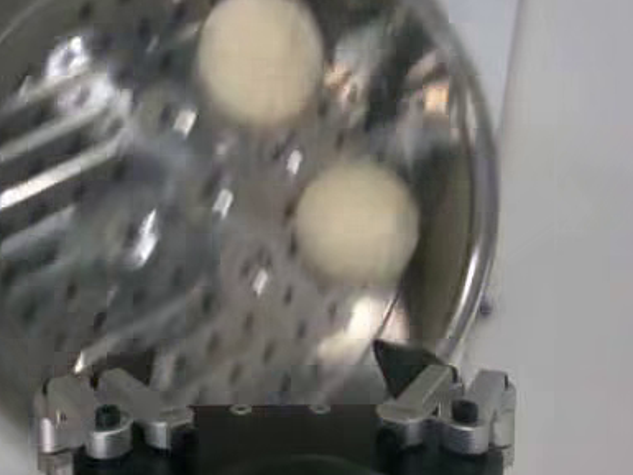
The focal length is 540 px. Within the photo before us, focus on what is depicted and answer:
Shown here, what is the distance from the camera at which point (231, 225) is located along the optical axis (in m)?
0.323

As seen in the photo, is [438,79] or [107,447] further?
[438,79]

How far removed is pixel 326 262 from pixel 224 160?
0.086 metres

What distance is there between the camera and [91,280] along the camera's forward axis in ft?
0.950

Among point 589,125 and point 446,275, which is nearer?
point 446,275

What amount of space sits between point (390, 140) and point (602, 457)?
41.9cm

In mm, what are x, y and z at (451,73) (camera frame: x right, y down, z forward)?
(75, -93, 317)

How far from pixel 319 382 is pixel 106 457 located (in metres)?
0.210

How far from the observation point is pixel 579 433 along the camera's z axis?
0.565 metres

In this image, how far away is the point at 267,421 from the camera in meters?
0.158

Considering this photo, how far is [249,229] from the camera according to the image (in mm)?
327

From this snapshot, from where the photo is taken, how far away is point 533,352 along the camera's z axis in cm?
55.0

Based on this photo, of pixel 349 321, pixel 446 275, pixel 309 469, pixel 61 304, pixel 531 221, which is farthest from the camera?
pixel 531 221

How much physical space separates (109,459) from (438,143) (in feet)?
0.841

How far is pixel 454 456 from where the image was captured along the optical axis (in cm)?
15.5

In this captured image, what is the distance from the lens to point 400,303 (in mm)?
336

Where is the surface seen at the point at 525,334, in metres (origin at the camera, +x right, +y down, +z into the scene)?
(0.195, 0.092, 0.545)
